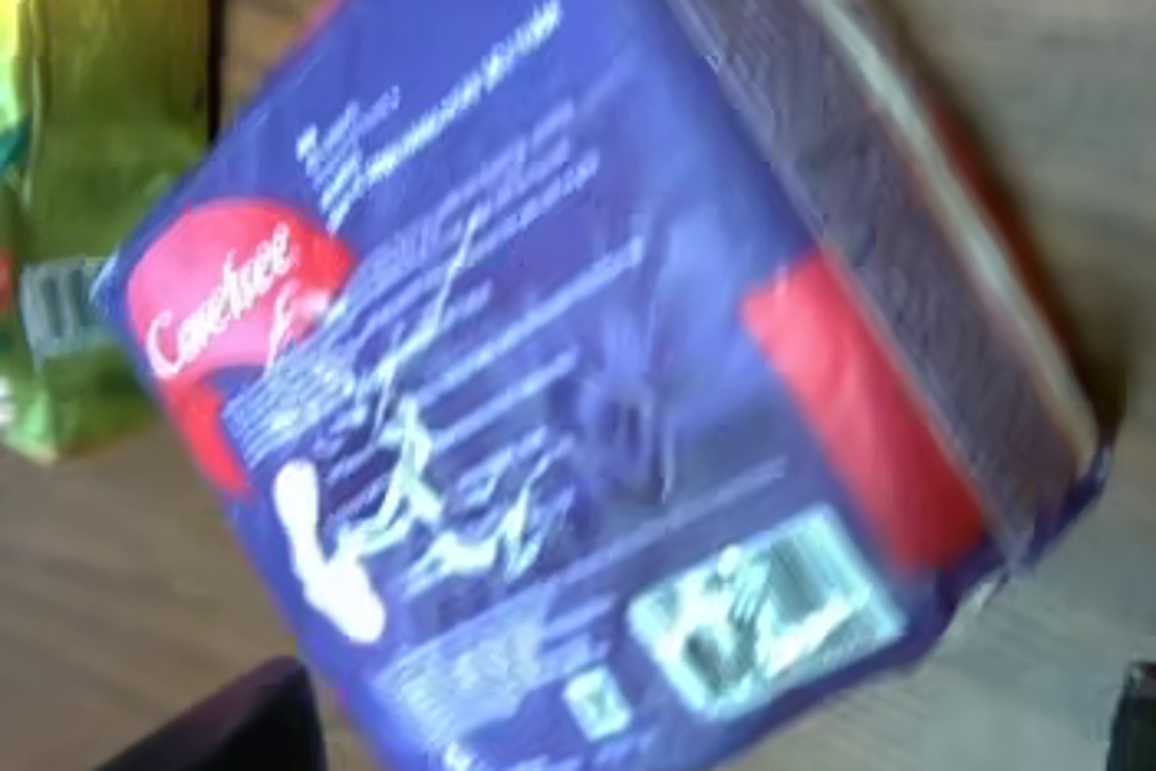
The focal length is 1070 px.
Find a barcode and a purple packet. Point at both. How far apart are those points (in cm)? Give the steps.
Barcode: at (64, 321), depth ≈ 22.5 cm
Purple packet: at (581, 327), depth ≈ 13.2 cm
Gap in the image plane ≈ 12.1 cm
Depth gap = 22.5 - 13.2 = 9.3 cm
Straight-line distance = √(gap in the image plane² + depth gap²) = √(12.1² + 9.3²) = 15.3 cm
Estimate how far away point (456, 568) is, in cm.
14.4
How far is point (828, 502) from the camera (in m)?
0.12
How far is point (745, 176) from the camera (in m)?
0.12
